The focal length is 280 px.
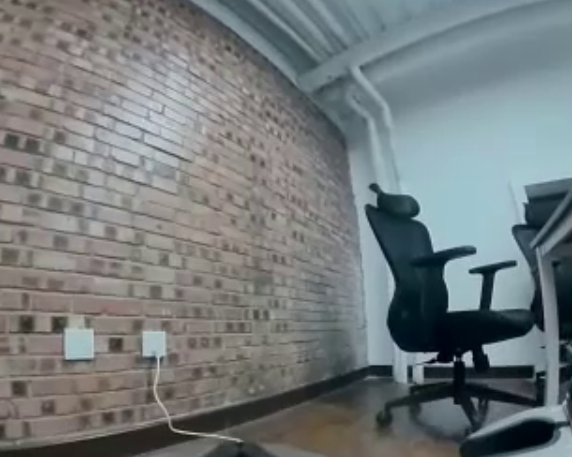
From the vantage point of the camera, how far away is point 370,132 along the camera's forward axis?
8.626 feet

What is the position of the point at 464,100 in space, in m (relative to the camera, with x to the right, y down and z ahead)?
(1.570, -1.184, 2.376)

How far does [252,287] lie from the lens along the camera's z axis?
1304mm

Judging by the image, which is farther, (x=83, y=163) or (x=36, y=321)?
(x=83, y=163)

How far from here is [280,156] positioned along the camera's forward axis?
1843mm

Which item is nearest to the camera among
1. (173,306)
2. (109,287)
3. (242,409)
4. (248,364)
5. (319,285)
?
(109,287)

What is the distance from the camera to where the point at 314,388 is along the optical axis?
59.30 inches

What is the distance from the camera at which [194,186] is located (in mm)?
1177

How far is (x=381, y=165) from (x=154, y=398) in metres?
2.428

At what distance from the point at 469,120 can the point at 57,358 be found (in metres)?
3.098

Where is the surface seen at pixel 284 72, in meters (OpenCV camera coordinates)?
(0.014, -1.272, 2.274)

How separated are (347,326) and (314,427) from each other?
1130 millimetres

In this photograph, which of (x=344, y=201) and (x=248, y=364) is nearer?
(x=248, y=364)

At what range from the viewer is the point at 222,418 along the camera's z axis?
0.930m

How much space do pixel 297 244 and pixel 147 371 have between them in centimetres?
115.3

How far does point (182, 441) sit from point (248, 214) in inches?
42.00

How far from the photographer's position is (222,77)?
1575 millimetres

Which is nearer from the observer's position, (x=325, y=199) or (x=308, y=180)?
(x=308, y=180)

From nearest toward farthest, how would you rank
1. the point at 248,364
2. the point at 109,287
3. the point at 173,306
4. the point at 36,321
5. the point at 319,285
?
the point at 36,321, the point at 109,287, the point at 173,306, the point at 248,364, the point at 319,285

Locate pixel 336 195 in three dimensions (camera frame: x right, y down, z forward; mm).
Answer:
(423, -279, 2444)

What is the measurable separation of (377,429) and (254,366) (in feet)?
1.987

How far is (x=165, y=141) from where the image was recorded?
112.2 centimetres

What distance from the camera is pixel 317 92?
101.70 inches
